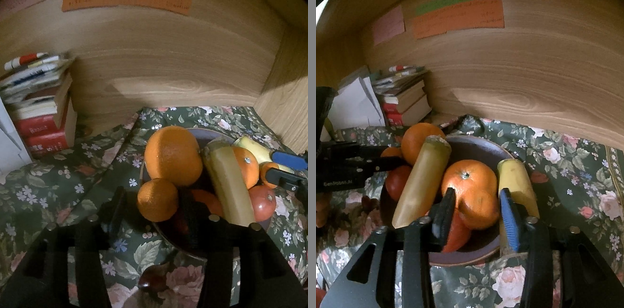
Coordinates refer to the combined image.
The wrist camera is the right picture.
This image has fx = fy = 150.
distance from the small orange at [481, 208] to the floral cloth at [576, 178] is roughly 17.7 centimeters
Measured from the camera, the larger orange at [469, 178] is 14.4 centimeters away.
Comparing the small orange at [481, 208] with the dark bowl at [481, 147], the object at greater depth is the dark bowl.
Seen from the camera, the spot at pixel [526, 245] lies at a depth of 6.1 centimeters.
